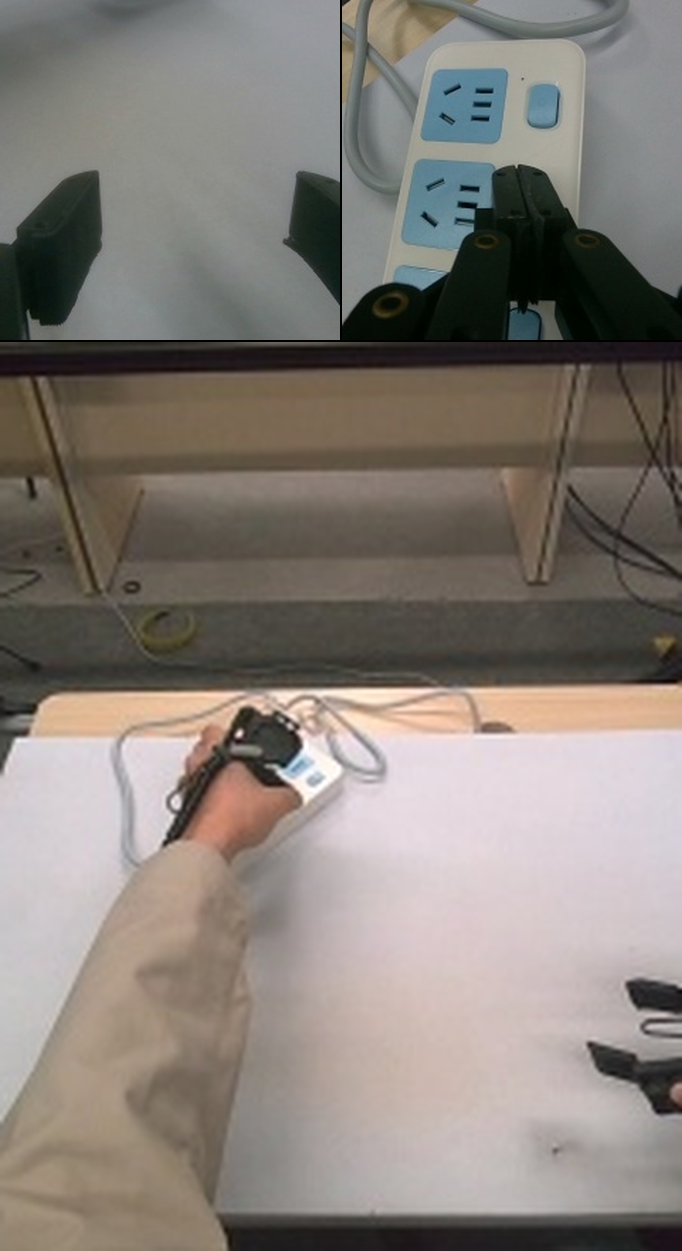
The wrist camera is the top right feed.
Input: What gripper opening do I need for the blue switch near x=542, y=105?
Options: 5.5 cm | 11.9 cm | 1.2 cm | 2.5 cm
Output: 1.2 cm
Input: Can you estimate how far the power strip near x=559, y=149 is from the blue switch near x=542, y=105, in cm?
Output: 1.9 cm.
